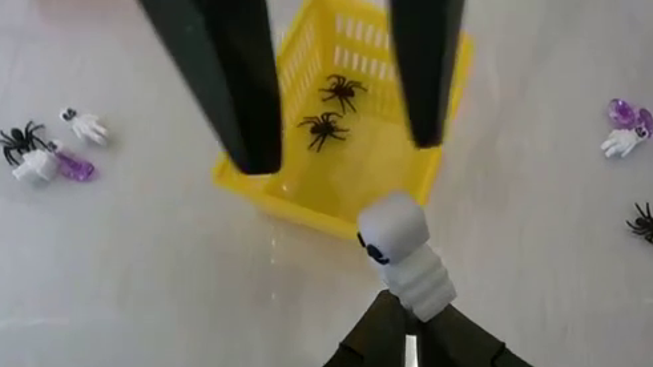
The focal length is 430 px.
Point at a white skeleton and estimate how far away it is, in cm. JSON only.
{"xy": [88, 129], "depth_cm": 28.1}
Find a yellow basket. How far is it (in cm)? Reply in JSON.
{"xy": [330, 182], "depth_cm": 28.9}
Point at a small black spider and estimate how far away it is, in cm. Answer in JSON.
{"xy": [649, 226], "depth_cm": 29.9}
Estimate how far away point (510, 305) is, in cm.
27.3
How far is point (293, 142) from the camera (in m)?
0.297
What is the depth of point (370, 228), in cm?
8.4
